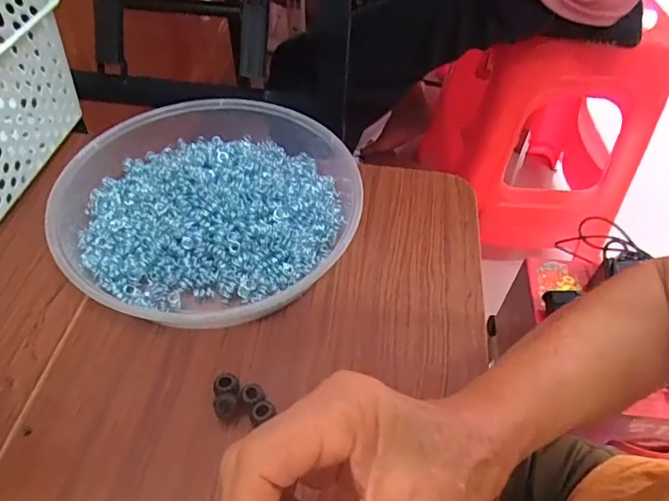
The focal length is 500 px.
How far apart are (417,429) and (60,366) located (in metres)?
0.254

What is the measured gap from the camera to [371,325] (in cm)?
34.7

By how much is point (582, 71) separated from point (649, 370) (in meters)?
0.687

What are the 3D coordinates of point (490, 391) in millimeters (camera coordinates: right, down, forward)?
(73, 66, 233)

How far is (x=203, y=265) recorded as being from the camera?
1.199 feet

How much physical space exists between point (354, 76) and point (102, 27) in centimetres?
41.6

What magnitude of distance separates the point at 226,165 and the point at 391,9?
435 mm

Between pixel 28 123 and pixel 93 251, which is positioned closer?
pixel 93 251

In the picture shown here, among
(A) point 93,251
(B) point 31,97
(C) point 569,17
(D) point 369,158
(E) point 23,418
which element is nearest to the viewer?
(E) point 23,418

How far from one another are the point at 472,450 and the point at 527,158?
4.530 feet

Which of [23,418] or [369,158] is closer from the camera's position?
[23,418]

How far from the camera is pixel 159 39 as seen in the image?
1481 millimetres

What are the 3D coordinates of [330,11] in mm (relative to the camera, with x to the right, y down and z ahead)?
(-5, -344, 718)

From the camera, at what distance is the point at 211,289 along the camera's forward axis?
0.361 metres

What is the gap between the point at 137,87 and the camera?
617 mm

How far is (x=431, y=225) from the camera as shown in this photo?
416mm

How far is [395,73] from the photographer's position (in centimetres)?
82.6

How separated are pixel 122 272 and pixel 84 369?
7.1 centimetres

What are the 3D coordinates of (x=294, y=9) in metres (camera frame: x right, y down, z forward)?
(-0.134, -0.805, 1.672)

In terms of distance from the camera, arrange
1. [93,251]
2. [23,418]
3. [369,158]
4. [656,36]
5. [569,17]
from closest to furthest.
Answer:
[23,418] < [93,251] < [569,17] < [656,36] < [369,158]

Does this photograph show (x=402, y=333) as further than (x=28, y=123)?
No

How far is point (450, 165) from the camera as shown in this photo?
53.75 inches

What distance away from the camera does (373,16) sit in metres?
0.714
